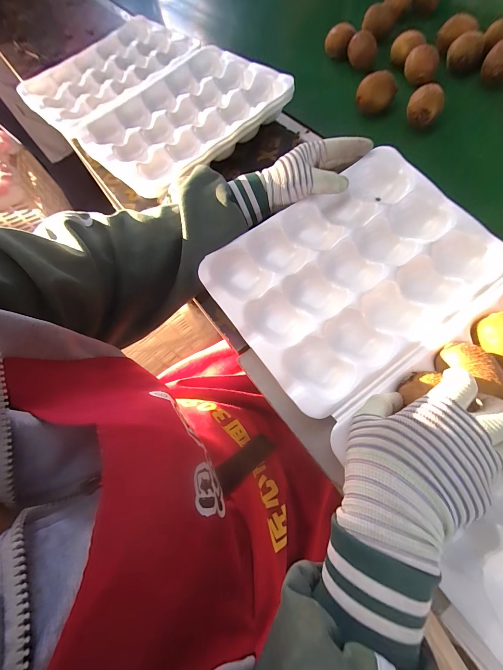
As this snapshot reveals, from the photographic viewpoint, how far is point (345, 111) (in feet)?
2.05

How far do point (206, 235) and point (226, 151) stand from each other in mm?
179

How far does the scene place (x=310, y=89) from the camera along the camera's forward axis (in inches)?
22.20

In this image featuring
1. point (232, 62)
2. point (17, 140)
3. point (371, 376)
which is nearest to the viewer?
point (371, 376)

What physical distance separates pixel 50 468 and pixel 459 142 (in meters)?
0.66

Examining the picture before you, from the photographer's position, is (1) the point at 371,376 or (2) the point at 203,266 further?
(2) the point at 203,266

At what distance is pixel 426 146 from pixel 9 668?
0.67 m

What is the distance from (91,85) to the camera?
474 mm

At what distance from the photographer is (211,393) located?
18.56 inches

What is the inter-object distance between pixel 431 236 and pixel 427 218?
0.073ft

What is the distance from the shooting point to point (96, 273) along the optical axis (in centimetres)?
25.5

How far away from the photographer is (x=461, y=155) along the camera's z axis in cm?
44.1

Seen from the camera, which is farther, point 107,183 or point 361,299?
point 107,183

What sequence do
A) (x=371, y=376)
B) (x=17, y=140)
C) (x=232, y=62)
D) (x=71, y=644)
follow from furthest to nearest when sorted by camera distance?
(x=17, y=140), (x=232, y=62), (x=371, y=376), (x=71, y=644)

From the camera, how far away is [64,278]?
9.17 inches

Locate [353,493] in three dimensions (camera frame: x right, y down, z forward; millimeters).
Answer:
(67, 105, 185)

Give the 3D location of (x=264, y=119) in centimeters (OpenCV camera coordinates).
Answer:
(2.0, -32.3, 42.0)

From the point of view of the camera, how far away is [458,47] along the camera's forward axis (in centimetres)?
48.1

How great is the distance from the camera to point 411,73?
0.48 metres

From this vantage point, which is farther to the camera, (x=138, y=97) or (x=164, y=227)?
(x=138, y=97)

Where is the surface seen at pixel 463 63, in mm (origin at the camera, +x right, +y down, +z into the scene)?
(365, -467, 481)

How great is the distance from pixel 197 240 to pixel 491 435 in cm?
30.9

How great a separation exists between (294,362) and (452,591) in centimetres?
20.9
